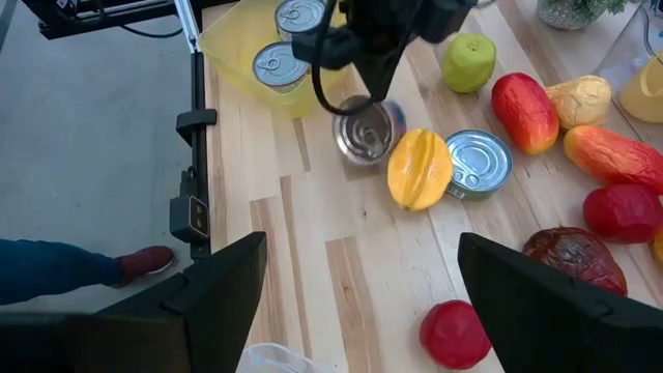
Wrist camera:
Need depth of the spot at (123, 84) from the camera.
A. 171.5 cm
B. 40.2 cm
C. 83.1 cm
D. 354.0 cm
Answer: A
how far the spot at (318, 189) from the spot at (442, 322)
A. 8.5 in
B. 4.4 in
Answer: A
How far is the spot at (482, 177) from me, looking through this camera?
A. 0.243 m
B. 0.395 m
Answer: B
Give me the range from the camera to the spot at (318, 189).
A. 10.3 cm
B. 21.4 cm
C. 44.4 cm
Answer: C
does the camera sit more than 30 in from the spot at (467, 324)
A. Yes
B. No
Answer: B
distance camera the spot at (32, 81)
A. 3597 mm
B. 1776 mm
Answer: B
